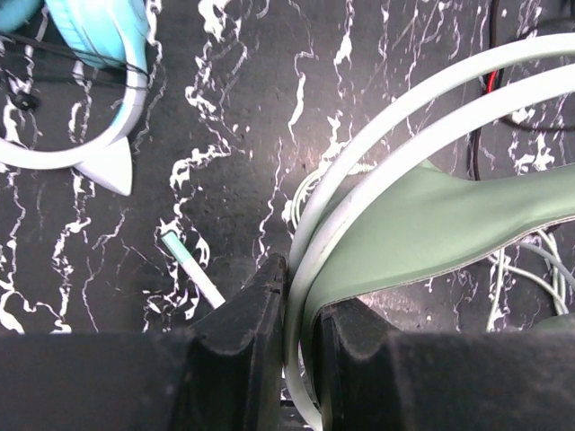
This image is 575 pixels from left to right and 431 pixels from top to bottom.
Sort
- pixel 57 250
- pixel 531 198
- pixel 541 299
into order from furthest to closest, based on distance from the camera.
pixel 541 299 > pixel 57 250 > pixel 531 198

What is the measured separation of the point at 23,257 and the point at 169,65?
0.717ft

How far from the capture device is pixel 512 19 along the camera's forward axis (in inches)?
14.92

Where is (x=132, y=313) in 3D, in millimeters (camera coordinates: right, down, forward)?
(-144, 92, 367)

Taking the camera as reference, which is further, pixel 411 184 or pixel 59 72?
pixel 59 72

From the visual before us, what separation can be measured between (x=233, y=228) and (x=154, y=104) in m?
0.134

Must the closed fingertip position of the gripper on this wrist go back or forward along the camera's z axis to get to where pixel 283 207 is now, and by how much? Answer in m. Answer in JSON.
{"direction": "forward", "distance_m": 0.223}

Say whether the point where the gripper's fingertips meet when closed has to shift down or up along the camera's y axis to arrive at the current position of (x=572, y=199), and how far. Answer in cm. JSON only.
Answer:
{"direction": "up", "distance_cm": 2.3}

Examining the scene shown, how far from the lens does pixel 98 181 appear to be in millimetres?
354

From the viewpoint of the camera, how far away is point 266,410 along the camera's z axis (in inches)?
2.90

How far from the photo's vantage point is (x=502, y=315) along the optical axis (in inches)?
15.39

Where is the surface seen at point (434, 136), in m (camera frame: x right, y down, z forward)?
(0.035, -0.019, 0.092)

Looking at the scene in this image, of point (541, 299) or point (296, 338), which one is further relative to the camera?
point (541, 299)

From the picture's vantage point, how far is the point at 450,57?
1.237 ft

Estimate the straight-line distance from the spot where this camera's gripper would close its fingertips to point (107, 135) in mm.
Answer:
250

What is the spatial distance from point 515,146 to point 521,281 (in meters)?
0.140

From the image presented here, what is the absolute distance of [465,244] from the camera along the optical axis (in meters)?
0.096

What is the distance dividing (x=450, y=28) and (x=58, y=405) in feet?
1.433

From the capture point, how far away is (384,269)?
0.102 m

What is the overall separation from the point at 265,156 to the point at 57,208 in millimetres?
195

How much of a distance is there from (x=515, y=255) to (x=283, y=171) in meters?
0.255

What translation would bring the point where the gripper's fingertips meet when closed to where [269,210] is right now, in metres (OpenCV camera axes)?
(-0.022, -0.024, 0.222)

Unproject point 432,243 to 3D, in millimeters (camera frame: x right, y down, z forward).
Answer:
(38, 7, 100)

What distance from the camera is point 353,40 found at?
370mm

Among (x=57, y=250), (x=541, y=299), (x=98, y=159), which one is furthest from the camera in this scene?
(x=541, y=299)

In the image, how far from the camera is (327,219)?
0.108 meters
